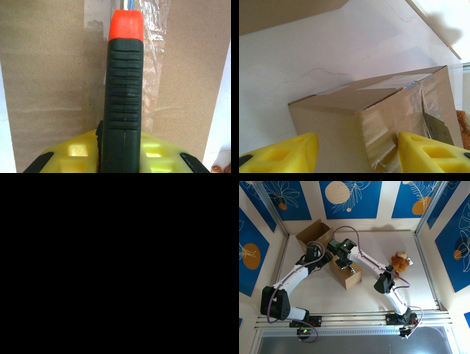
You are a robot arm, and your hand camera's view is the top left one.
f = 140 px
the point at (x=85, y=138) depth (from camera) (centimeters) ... 8
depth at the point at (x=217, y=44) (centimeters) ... 9
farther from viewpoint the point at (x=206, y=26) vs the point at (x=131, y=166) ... point at (x=206, y=26)
